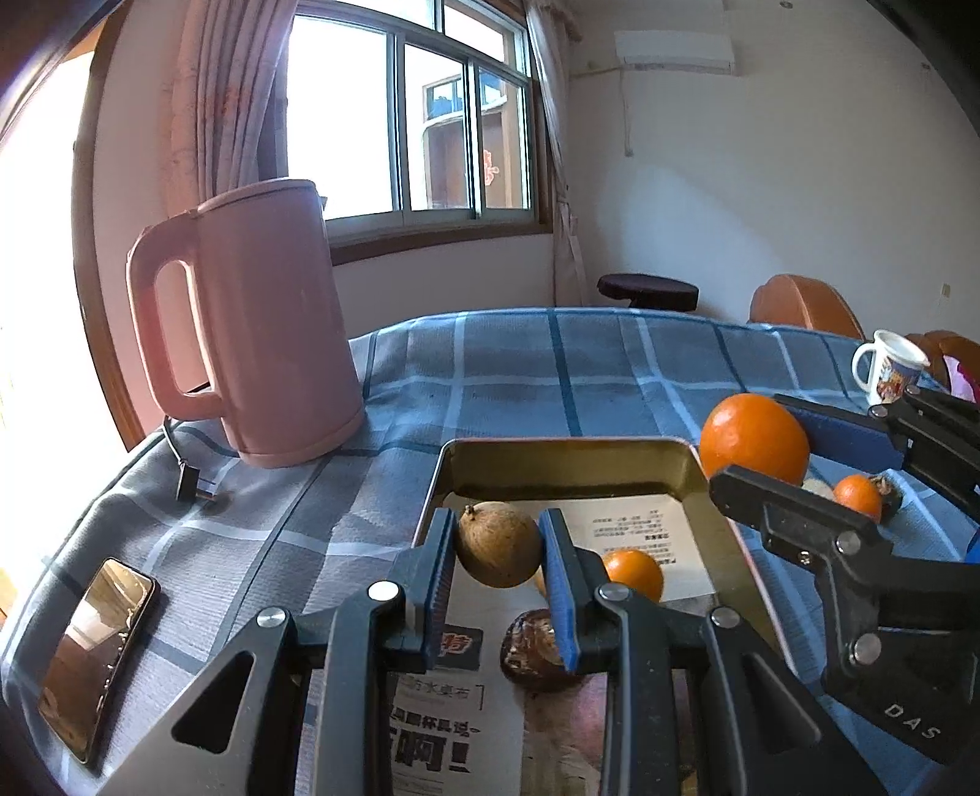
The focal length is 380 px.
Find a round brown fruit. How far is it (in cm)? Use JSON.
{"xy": [500, 544], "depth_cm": 10.2}
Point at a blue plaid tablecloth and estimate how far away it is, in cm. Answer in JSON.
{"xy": [551, 367], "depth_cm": 37.4}
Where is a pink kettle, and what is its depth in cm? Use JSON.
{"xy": [257, 324], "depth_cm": 23.6}
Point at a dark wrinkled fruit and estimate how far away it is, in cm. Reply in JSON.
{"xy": [529, 649], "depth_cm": 13.0}
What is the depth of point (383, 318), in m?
1.272
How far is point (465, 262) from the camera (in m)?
1.592
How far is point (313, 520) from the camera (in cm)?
22.2
